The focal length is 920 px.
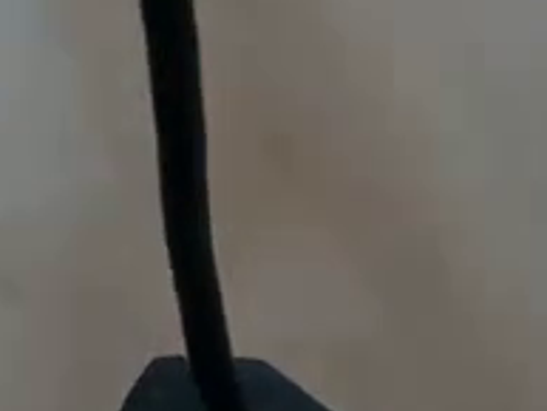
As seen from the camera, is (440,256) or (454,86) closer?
(440,256)

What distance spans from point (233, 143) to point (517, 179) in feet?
0.215

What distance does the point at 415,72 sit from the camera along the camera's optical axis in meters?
0.241

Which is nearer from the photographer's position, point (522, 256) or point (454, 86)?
point (522, 256)

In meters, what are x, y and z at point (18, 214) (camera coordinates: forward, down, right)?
(0.213, 0.002, -0.061)

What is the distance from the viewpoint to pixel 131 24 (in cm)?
25.5

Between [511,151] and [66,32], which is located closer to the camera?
[511,151]

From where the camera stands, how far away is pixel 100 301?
19.8 cm

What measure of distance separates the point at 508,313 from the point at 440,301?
14mm

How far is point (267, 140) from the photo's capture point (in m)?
0.228

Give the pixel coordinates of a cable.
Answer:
[165,63]

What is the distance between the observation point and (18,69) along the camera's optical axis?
0.244 meters

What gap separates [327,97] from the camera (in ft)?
0.777

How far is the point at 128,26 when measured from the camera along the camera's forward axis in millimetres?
254

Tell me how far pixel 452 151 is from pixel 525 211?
0.074 feet

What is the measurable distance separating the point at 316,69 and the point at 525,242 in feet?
0.229

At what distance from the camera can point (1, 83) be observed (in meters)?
0.241

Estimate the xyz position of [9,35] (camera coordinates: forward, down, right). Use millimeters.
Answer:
(253, -48, -75)
